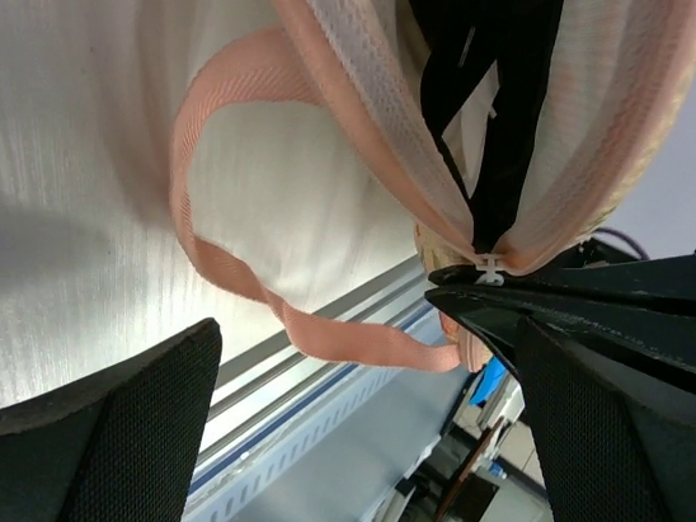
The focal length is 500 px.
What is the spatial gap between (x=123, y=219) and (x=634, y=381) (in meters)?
0.126

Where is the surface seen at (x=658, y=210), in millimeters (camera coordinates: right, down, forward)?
(452, -74, 701)

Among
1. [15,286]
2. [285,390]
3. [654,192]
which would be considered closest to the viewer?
[15,286]

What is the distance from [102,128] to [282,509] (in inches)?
13.75

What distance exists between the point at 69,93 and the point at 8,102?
0.012 meters

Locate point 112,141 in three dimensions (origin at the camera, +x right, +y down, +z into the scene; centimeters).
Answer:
(-5.6, -2.8, 12.0)

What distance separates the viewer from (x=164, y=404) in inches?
4.32

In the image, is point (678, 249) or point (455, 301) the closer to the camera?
point (455, 301)

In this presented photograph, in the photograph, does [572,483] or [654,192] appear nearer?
[572,483]

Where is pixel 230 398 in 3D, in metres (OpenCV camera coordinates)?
(-0.054, 0.064, 0.233)

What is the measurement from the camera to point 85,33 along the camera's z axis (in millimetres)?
103

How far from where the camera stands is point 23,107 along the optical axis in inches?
3.98

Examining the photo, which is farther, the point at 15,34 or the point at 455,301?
the point at 455,301

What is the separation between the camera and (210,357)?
0.140m

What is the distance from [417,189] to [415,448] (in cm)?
75.2

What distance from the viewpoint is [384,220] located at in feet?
0.868

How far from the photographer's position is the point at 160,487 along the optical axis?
0.108 meters

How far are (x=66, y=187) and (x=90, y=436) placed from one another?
62 millimetres

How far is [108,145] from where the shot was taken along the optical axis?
0.120 metres

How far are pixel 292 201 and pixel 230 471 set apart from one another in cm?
16.4

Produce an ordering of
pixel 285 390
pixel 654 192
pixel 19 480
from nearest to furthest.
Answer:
pixel 19 480, pixel 285 390, pixel 654 192

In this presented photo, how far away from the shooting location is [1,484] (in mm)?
63

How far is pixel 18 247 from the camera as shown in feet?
0.379
